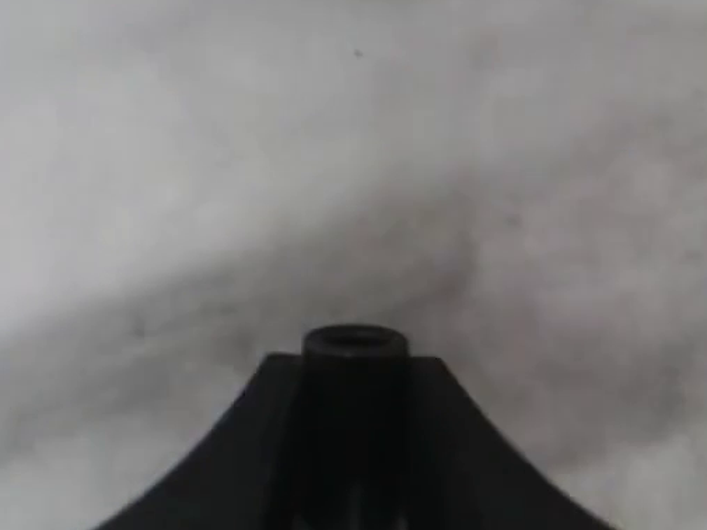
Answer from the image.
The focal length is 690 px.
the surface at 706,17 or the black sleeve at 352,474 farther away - The surface at 706,17.
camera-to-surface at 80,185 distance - 123mm.
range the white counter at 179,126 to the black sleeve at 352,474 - 67mm.
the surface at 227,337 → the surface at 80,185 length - 39mm.
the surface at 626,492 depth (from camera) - 154mm.
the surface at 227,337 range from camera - 134mm.
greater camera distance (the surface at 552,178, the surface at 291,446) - The surface at 552,178.
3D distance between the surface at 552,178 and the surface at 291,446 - 76mm.
